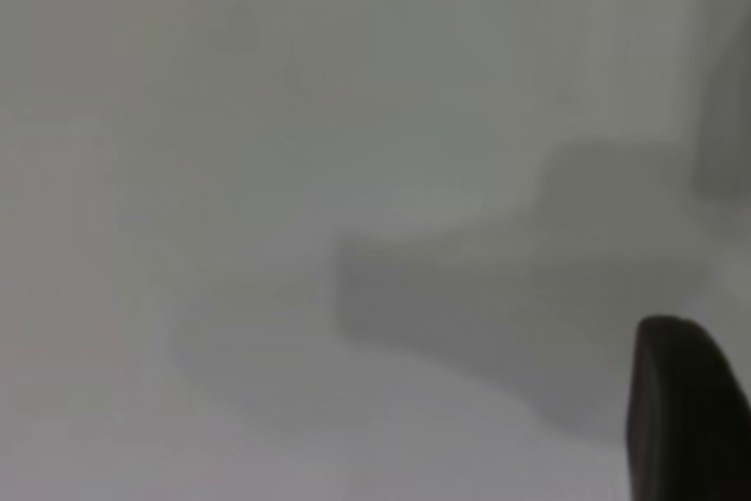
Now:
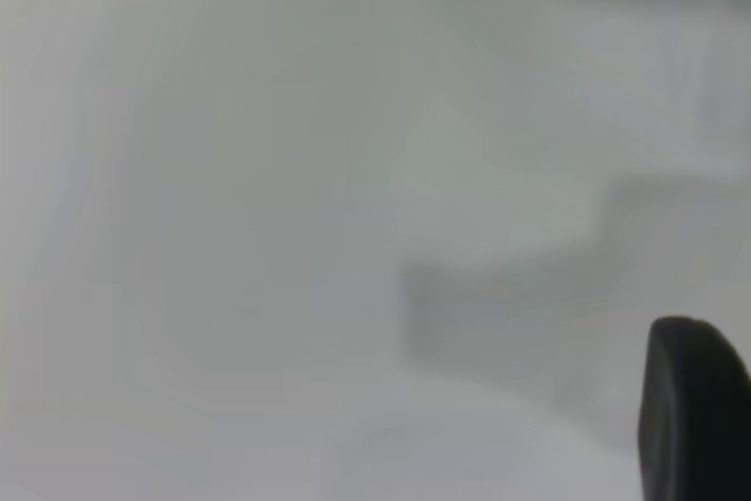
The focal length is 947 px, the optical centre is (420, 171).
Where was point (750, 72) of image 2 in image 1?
out of view
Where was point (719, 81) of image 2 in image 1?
out of view
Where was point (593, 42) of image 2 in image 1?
out of view
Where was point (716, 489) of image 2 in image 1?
on the gripper
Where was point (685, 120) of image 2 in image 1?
out of view
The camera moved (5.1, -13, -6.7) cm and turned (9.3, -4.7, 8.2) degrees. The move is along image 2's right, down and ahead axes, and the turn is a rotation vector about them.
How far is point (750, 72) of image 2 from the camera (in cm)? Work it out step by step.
Same point in image 1: out of view, so can't triangulate
Depth ≈ 17.2 cm
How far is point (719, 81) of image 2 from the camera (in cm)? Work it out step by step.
Same point in image 1: out of view, so can't triangulate
Depth ≈ 17.4 cm
